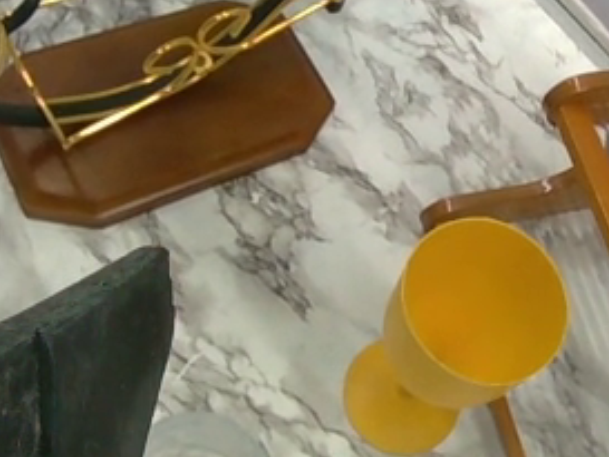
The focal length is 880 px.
- the yellow goblet at <460, 333> distance from lens: 47.2 centimetres
- the spot at pixel <190, 186> distance from lens: 59.1 centimetres
- the spot at pixel <63, 264> camera distance: 57.0 centimetres
- the spot at pixel <201, 166> depth: 59.2 centimetres
